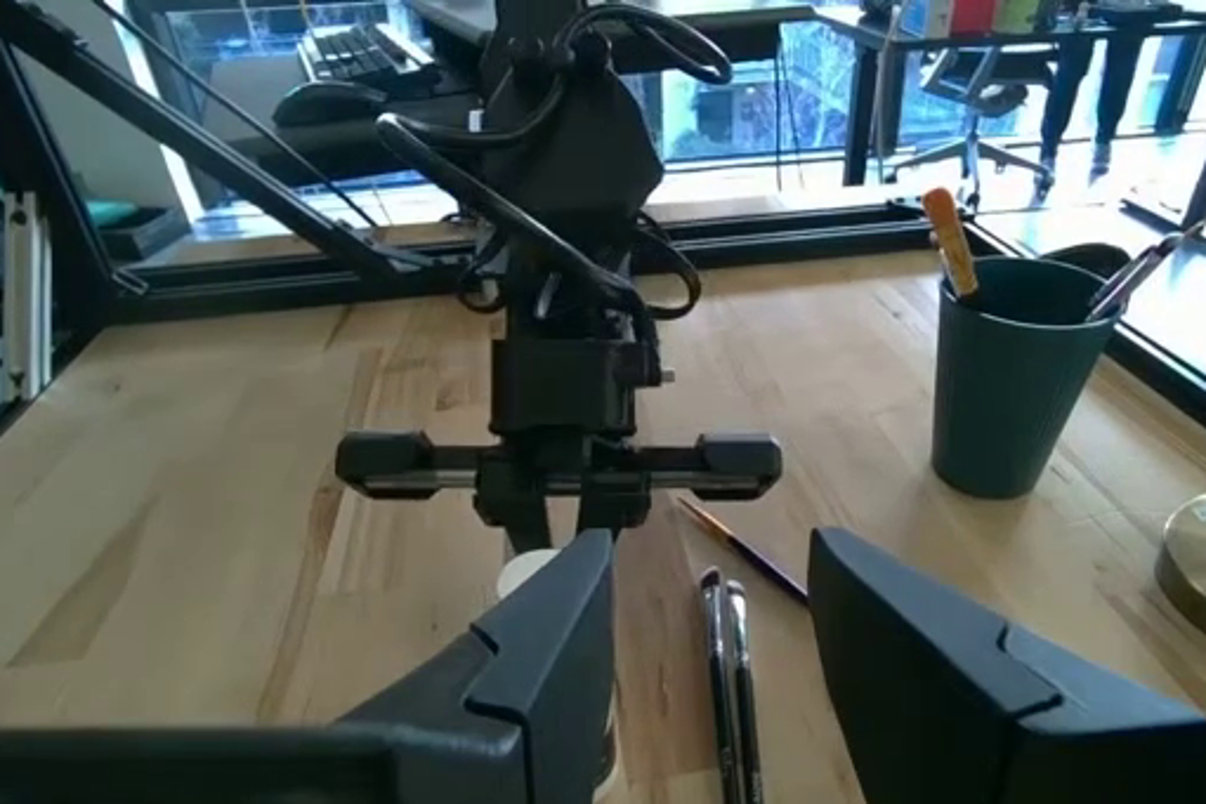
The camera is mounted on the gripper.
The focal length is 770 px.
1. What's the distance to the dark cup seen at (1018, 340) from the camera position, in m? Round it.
Approximately 0.34 m
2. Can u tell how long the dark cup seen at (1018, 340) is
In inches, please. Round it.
Approximately 5 in
